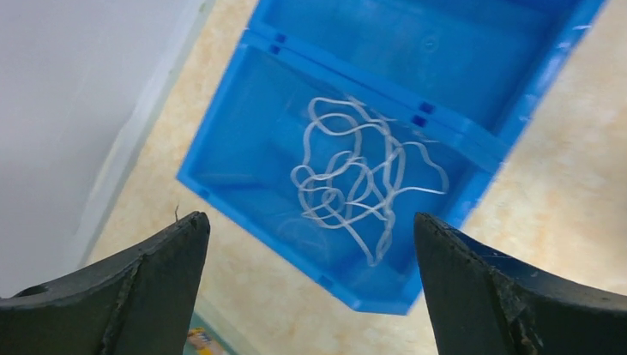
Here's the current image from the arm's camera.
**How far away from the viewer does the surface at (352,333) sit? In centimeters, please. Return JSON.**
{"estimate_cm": 39.6}

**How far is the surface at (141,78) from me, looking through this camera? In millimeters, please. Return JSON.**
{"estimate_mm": 493}

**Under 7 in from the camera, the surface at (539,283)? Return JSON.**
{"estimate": true}

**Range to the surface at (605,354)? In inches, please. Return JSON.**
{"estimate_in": 2.1}

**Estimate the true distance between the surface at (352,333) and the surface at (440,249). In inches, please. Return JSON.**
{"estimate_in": 12.3}

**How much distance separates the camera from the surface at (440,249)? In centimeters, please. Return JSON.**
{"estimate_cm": 11.9}

